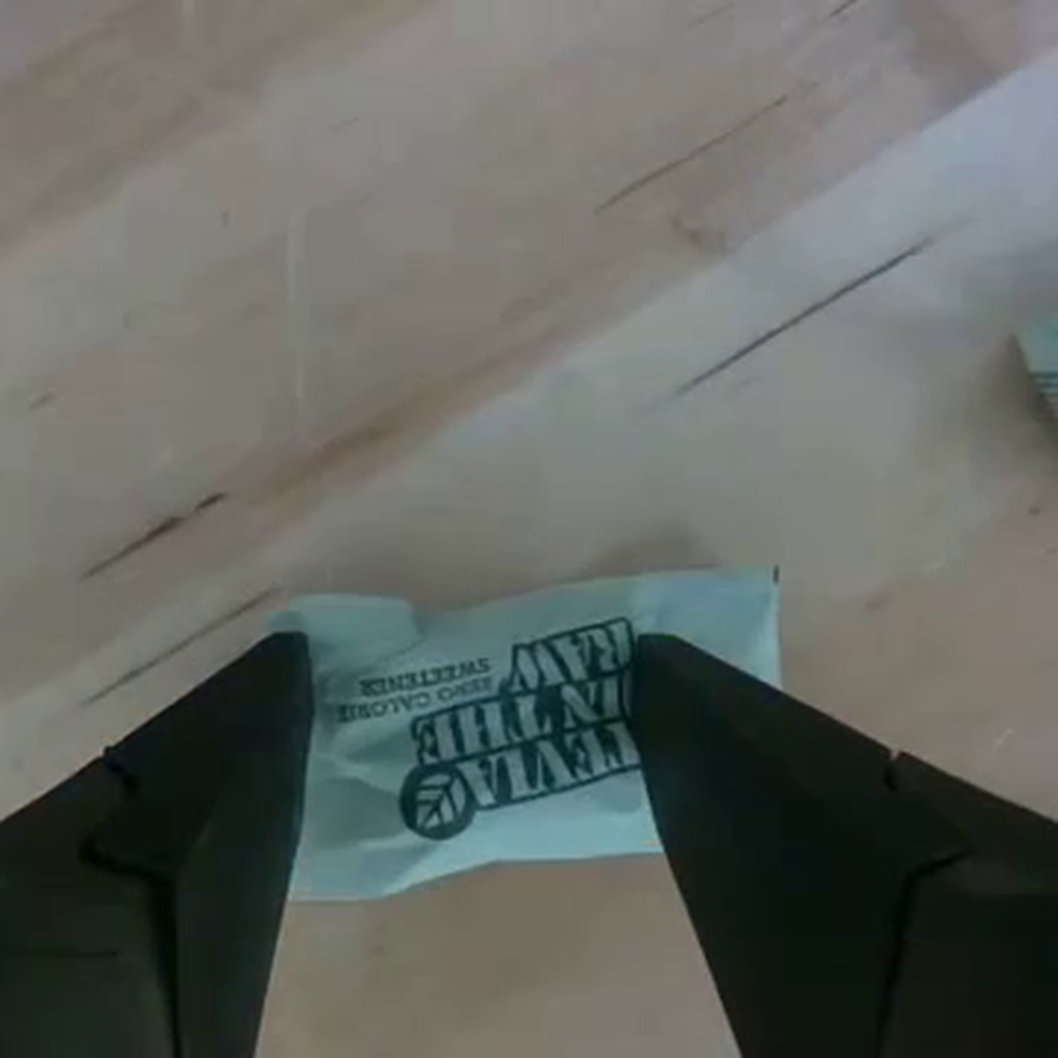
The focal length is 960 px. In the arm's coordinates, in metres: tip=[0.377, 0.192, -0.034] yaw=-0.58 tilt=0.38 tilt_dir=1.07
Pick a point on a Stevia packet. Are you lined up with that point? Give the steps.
Stevia packet: pixel (524, 724)
Where the gripper would land: (493, 689)
Offset right in the image ≈ 0.003 m
Offset up in the image ≈ -0.003 m
Image right, in the arm's axes = (cos(yaw), sin(yaw)) = (cos(-0.58), sin(-0.58)) = (0.836, -0.548)
Image up, in the arm's axes = (-sin(yaw), cos(yaw)) = (0.548, 0.836)
Move = offset right × image right + offset up × image up = 0.003 × (0.836, -0.548) + (-0.003) × (0.548, 0.836) = (0.001, -0.004) m
Target = tip + move = (0.377, 0.192) + (0.001, -0.004) = (0.378, 0.188) m
Length of the move = √(0.001² + (-0.004)²) = 0.004 m
Lined up (within 0.02 m)? 0.004 < 0.02, so yes
